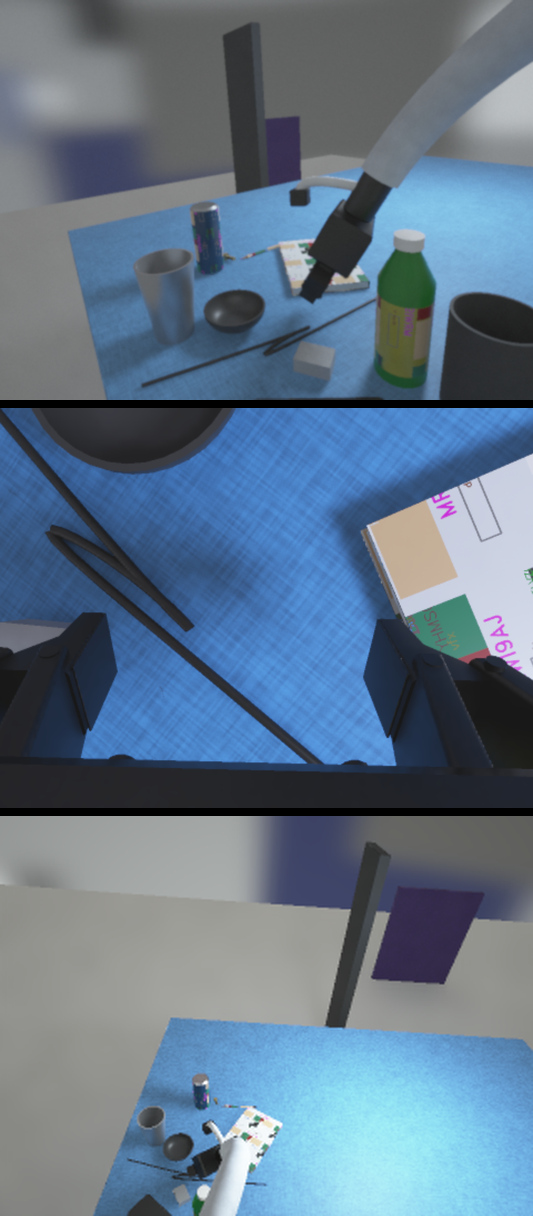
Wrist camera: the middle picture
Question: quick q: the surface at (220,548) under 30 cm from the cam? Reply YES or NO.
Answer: YES

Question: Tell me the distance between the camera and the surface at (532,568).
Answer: 14.6 cm

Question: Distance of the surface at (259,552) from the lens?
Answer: 16.6 cm

